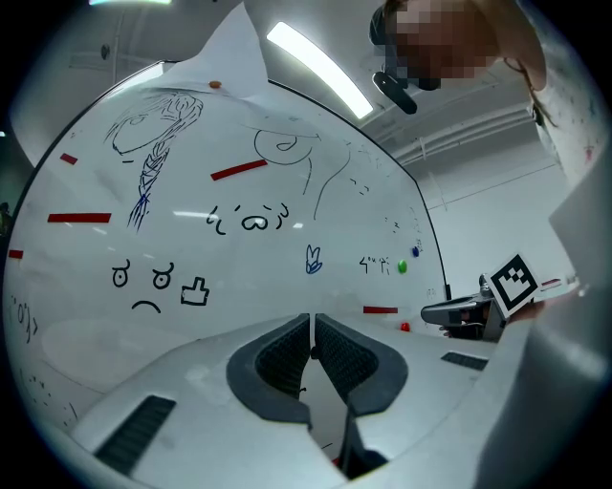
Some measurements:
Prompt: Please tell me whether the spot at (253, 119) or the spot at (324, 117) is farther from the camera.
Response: The spot at (324, 117)

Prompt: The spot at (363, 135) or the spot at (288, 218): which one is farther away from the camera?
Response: The spot at (363, 135)

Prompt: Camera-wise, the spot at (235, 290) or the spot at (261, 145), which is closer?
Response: The spot at (235, 290)

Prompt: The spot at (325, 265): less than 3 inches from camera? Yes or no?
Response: No

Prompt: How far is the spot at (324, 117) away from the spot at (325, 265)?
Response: Around 16.7 inches

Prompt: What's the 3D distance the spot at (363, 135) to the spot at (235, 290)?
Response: Around 24.9 inches

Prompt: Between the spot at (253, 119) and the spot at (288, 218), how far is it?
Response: Around 8.1 inches

